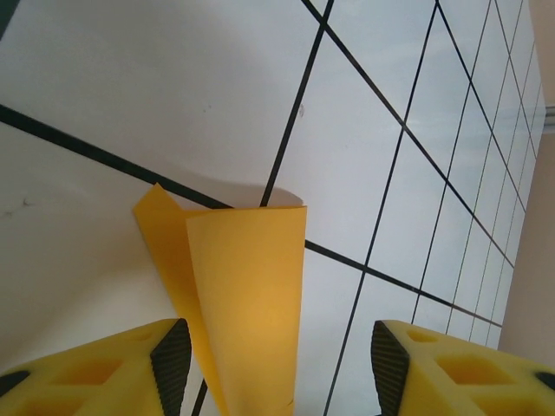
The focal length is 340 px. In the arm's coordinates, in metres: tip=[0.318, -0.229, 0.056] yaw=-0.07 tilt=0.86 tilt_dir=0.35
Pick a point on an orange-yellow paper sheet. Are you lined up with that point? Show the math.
Orange-yellow paper sheet: pixel (230, 263)
Where the gripper would land, going straight down: (187, 290)
Error right in the image ≈ 0.017 m
Error up in the image ≈ 0.007 m
Image right, in the arm's axes = (cos(yaw), sin(yaw)) = (cos(-0.07), sin(-0.07)) = (0.998, -0.070)
Image up, in the arm's axes = (-sin(yaw), cos(yaw)) = (0.070, 0.998)
Move = error right · image right + error up · image up = 0.017 · (0.998, -0.070) + 0.007 · (0.070, 0.998) = (0.017, 0.006) m
Goal = tip + move = (0.318, -0.229) + (0.017, 0.006) = (0.335, -0.223) m
Length of the move = √(0.017² + 0.006²) = 0.018 m
Lined up (within 0.02 m)? 0.018 < 0.02, so yes
